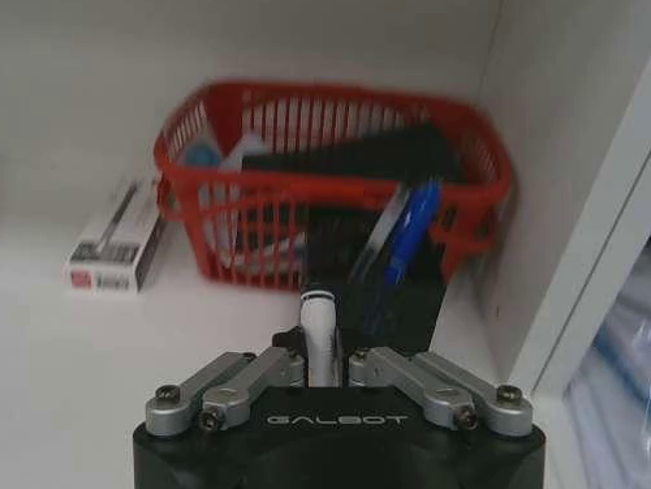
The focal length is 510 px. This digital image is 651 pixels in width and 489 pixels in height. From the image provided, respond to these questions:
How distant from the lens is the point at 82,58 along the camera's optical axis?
18.33 inches

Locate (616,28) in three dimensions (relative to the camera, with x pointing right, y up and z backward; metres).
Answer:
(0.146, 0.109, -0.258)

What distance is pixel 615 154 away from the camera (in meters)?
0.25

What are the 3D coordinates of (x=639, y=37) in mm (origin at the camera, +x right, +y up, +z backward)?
(144, 95, -237)

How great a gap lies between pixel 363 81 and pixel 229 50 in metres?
0.13

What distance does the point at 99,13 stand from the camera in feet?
1.49

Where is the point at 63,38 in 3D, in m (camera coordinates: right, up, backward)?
(-0.250, 0.197, -0.462)

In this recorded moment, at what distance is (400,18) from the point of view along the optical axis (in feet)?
1.46

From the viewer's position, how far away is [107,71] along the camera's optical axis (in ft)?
1.54

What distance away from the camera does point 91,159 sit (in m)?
0.52

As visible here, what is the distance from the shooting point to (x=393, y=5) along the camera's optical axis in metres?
0.44

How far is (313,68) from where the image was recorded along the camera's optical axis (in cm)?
47.5

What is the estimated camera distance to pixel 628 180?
0.26 metres
